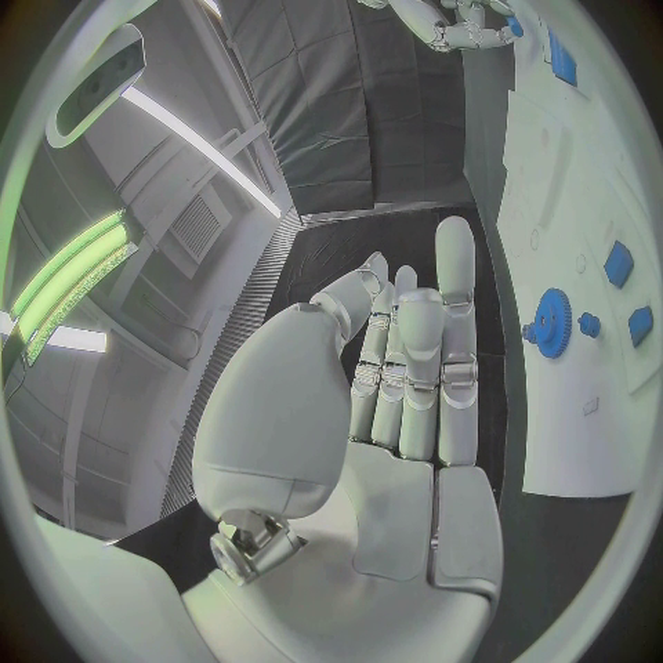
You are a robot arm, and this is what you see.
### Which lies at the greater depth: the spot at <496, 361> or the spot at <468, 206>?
spot at <468, 206>

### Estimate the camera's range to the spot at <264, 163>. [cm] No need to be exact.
210

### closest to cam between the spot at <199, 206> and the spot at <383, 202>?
spot at <383, 202>

